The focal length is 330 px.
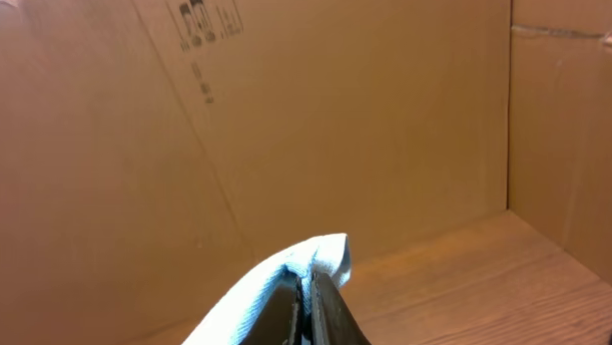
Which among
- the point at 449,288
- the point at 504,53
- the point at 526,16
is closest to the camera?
the point at 526,16

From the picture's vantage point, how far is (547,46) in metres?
0.567

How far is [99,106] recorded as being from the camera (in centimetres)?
54.9

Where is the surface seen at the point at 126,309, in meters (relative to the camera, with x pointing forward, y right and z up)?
(0.778, -0.432, -0.330)

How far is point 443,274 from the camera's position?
747mm

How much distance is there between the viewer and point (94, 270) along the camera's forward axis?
2.307ft

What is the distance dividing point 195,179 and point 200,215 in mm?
88

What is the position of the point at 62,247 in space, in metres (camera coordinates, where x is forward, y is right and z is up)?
(0.659, -0.499, -0.153)

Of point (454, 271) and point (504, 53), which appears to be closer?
point (504, 53)

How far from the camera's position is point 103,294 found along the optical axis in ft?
2.432

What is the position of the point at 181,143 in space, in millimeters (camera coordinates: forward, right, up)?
(616, -236, 54)

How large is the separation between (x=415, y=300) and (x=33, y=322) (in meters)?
0.867

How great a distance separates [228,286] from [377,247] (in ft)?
1.269

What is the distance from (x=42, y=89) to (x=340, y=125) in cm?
51.6

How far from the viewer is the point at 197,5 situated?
52.3 cm

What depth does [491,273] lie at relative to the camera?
71.1 cm

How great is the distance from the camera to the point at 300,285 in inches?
3.35

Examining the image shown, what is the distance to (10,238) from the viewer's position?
0.627 metres

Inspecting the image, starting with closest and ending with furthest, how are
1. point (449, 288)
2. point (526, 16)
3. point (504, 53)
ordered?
point (526, 16) < point (504, 53) < point (449, 288)

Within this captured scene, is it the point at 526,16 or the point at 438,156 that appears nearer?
the point at 526,16

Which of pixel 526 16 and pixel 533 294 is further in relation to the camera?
pixel 533 294

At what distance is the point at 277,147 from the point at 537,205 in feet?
1.968

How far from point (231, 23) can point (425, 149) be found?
0.473 metres
